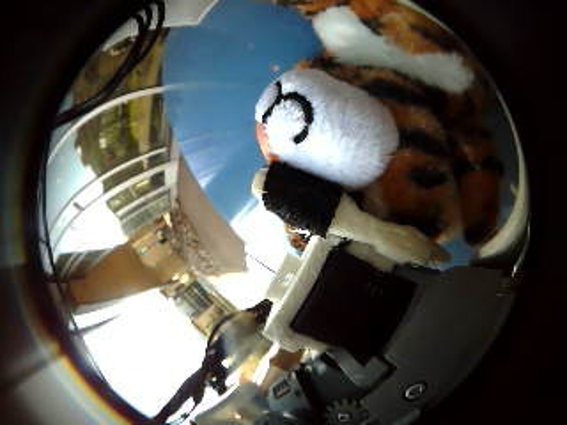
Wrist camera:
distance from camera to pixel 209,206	1832 millimetres.
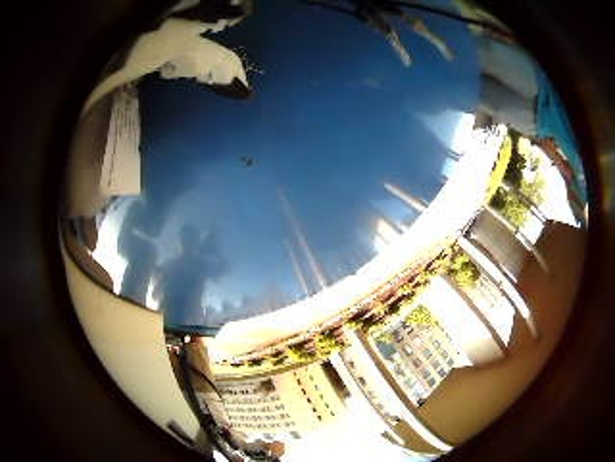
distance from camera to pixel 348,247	206 millimetres.
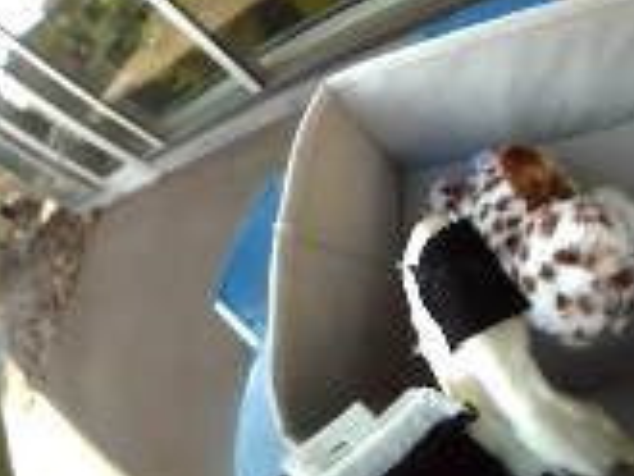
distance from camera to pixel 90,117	1843 millimetres.
